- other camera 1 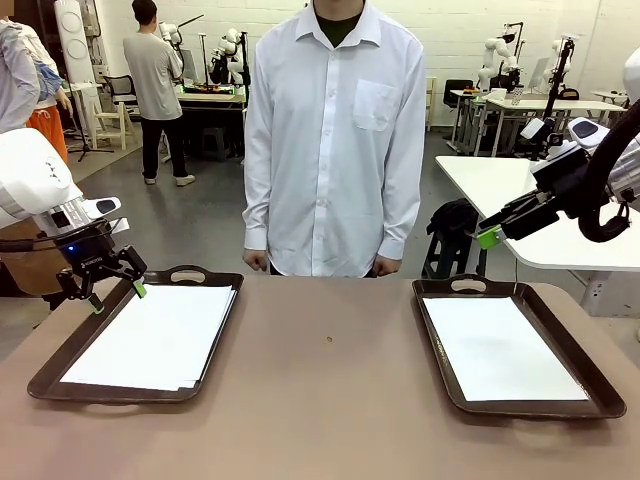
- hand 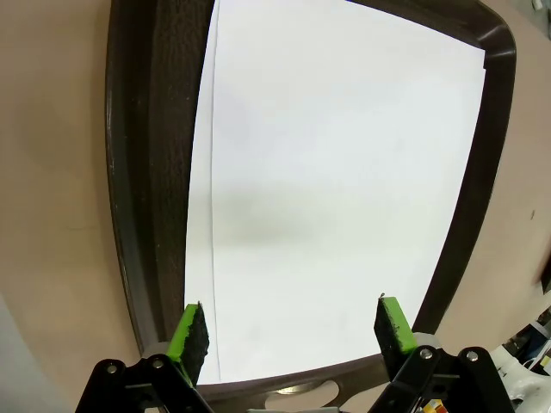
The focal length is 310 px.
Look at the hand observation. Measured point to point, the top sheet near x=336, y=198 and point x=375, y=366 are 23.9 centimetres apart.
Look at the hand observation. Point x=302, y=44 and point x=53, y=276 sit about 21.2 centimetres from each other.
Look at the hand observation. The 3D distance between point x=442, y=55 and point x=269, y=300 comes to 23.1 centimetres.
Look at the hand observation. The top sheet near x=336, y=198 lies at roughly 21.0 centimetres from the camera.
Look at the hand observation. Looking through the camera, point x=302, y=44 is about 15.7 centimetres away.
